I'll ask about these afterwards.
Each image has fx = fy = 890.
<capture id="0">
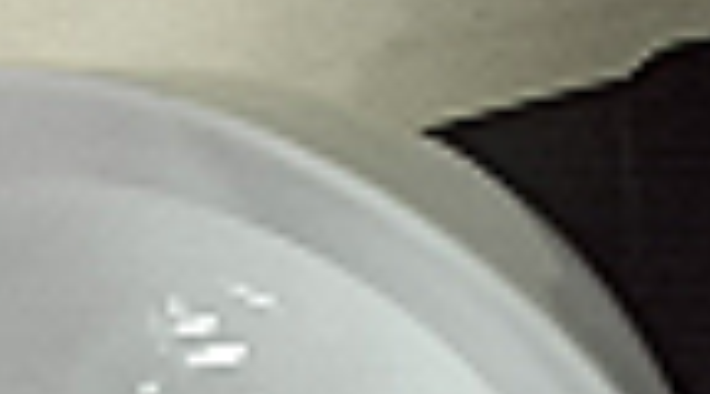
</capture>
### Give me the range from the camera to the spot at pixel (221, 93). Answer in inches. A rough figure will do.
7 in.

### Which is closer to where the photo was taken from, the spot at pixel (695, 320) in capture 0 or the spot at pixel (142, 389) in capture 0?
The spot at pixel (142, 389) in capture 0.

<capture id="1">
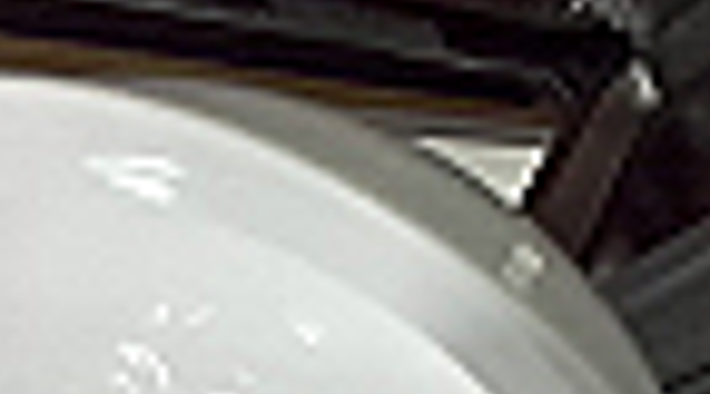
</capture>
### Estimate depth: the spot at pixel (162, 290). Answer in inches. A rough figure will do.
6 in.

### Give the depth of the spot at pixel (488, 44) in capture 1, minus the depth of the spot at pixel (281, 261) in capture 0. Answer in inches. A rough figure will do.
16 in.

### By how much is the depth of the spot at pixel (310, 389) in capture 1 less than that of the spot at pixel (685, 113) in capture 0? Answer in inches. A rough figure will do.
11 in.

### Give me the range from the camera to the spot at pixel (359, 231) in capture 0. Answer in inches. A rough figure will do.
7 in.

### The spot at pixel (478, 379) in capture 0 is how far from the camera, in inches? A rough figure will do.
7 in.

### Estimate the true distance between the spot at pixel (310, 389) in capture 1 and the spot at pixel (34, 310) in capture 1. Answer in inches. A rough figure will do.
2 in.

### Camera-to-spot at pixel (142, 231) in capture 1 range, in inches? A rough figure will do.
6 in.

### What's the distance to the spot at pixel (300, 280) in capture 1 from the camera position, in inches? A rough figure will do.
6 in.

